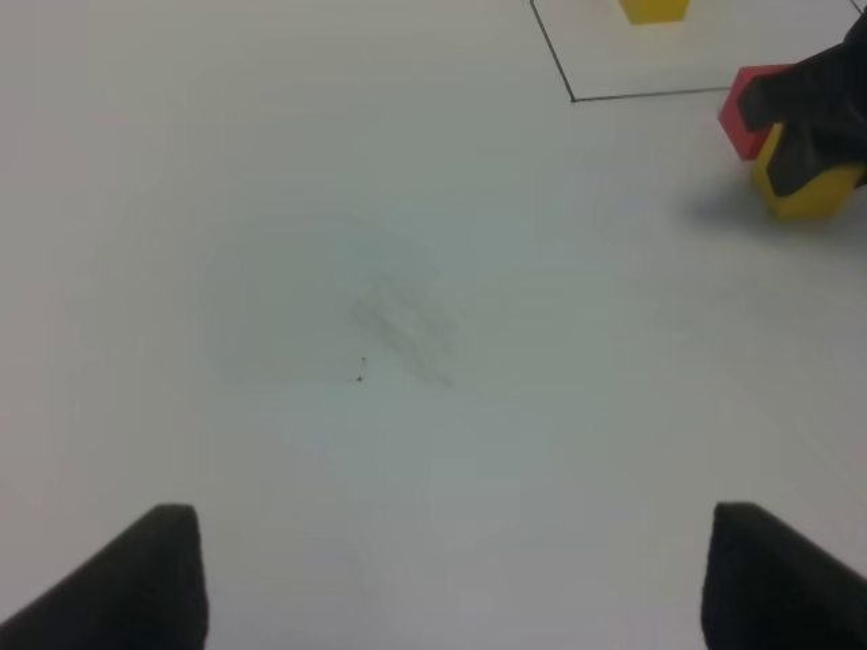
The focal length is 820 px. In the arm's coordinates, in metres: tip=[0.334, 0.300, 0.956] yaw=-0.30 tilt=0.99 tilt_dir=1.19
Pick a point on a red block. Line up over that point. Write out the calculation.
Red block: pixel (748, 142)
Where the gripper would land: below the image
Offset right in the image ≈ 0.210 m
Offset up in the image ≈ 0.322 m
Image right, in the arm's axes = (cos(yaw), sin(yaw)) = (cos(-0.30), sin(-0.30)) = (0.955, -0.296)
Image up, in the arm's axes = (-sin(yaw), cos(yaw)) = (0.296, 0.955)
Move = offset right · image right + offset up · image up = 0.210 · (0.955, -0.296) + 0.322 · (0.296, 0.955) = (0.296, 0.245) m
Target = tip + move = (0.334, 0.300) + (0.296, 0.245) = (0.630, 0.545) m
Distance to move = √(0.296² + 0.245²) = 0.384 m
Lined up before moving (within 0.02 m)? 0.384 ≥ 0.02, so no
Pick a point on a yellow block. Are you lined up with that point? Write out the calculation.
Yellow block: pixel (820, 199)
Where the gripper would land: below the image
Offset right in the image ≈ 0.237 m
Offset up in the image ≈ 0.272 m
Image right, in the arm's axes = (cos(yaw), sin(yaw)) = (cos(-0.30), sin(-0.30)) = (0.955, -0.296)
Image up, in the arm's axes = (-sin(yaw), cos(yaw)) = (0.296, 0.955)
Move = offset right · image right + offset up · image up = 0.237 · (0.955, -0.296) + 0.272 · (0.296, 0.955) = (0.307, 0.190) m
Target = tip + move = (0.334, 0.300) + (0.307, 0.190) = (0.641, 0.490) m
Distance to move = √(0.307² + 0.190²) = 0.361 m
Lined up (within 0.02 m)? 0.361 ≥ 0.02, so no
